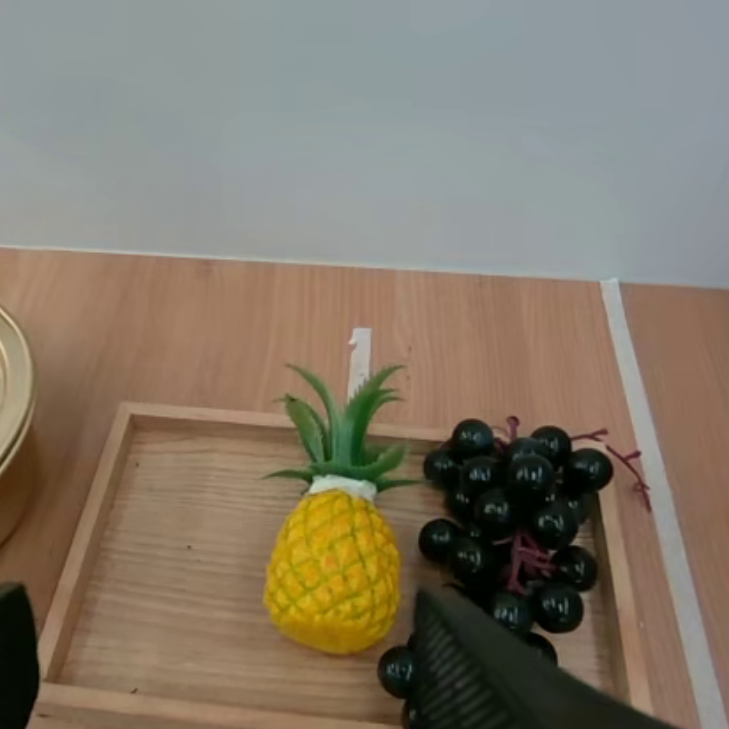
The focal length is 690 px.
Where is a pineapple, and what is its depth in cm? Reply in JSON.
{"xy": [334, 565], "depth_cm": 27.1}
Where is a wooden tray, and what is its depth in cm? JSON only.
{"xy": [161, 639], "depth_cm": 31.3}
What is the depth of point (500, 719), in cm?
7.9
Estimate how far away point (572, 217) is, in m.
0.421
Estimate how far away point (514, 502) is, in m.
0.300
